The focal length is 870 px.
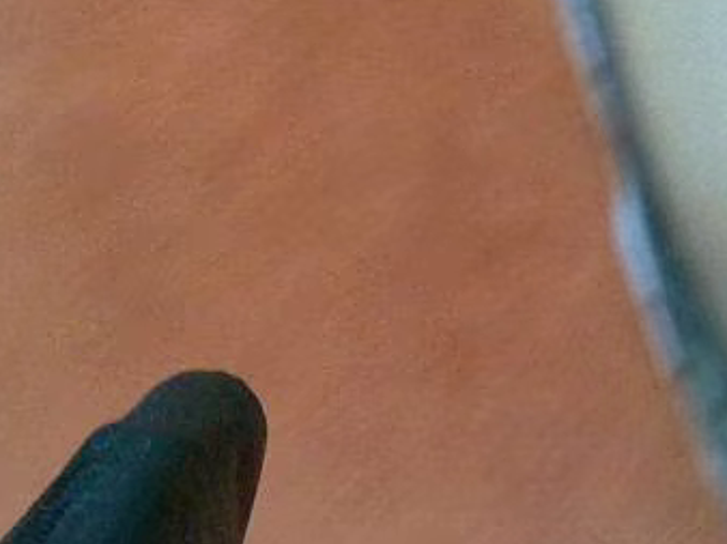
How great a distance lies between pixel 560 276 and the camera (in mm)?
217

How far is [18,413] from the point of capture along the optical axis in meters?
0.204

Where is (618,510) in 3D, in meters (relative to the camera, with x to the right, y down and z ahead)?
(0.059, 0.055, 0.191)

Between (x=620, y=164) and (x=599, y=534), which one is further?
(x=620, y=164)

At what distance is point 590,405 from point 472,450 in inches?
1.25

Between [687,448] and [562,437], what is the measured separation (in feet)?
0.108

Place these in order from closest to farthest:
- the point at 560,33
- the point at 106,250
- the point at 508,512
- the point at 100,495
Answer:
the point at 100,495
the point at 508,512
the point at 106,250
the point at 560,33

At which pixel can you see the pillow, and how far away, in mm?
(310, 226), 218 mm

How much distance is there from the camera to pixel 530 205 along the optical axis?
22.4cm

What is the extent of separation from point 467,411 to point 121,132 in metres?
0.114

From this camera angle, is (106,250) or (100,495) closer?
(100,495)

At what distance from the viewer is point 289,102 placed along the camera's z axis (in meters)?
0.233

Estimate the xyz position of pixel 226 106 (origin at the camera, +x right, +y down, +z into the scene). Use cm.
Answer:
(-3.4, -4.2, 23.3)

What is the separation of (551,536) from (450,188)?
90 mm

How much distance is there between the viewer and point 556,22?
0.256 meters

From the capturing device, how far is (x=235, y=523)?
0.309ft

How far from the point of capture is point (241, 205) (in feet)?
0.724

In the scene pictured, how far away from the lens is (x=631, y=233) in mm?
233
